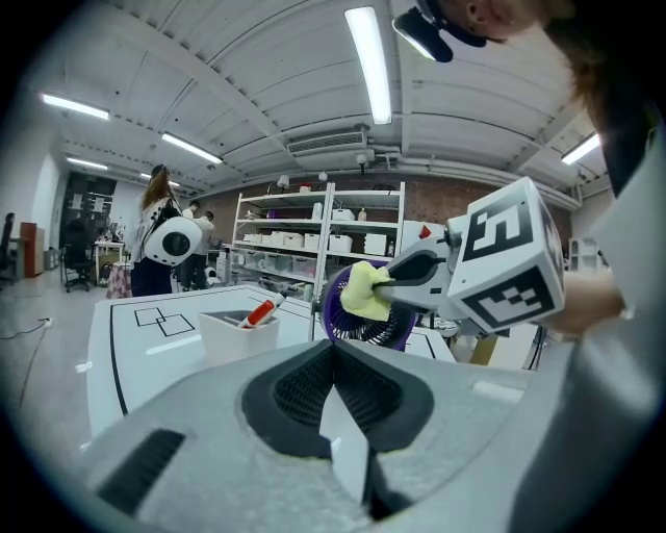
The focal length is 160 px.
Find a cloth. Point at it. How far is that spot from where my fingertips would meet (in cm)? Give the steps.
Where the fingertips would meet: pixel (344, 334), depth ~ 11.0 cm
Cloth: pixel (362, 288), depth ~ 20.8 cm
Ahead = object depth - fingertip depth = 20.8 - 11.0 = 9.8 cm
Right of the fingertips ~ 3.2 cm
Down from the fingertips ~ -1.8 cm
Total distance = sqrt(ahead**2 + right**2 + down**2) = sqrt(9.8**2 + 3.2**2 + (-1.8)**2) = 10.5 cm
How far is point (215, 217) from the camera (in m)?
4.017
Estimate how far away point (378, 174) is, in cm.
257.5
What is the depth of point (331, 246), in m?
2.184
